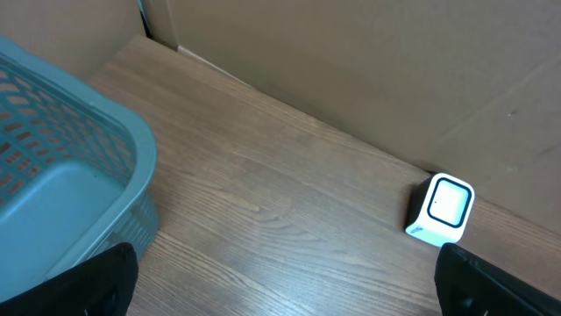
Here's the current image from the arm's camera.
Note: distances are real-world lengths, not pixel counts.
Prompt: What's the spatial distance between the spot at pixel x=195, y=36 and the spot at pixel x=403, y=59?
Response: 0.468 meters

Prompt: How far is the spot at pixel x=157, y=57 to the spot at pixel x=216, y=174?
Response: 0.334 meters

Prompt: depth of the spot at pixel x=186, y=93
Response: 0.644 meters

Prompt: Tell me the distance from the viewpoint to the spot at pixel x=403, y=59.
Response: 0.476 meters

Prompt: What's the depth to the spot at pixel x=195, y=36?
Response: 0.667 meters

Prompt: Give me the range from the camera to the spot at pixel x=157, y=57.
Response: 0.675 meters

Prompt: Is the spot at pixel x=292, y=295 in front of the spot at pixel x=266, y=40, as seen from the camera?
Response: yep

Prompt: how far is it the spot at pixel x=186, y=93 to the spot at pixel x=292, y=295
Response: 0.476 meters

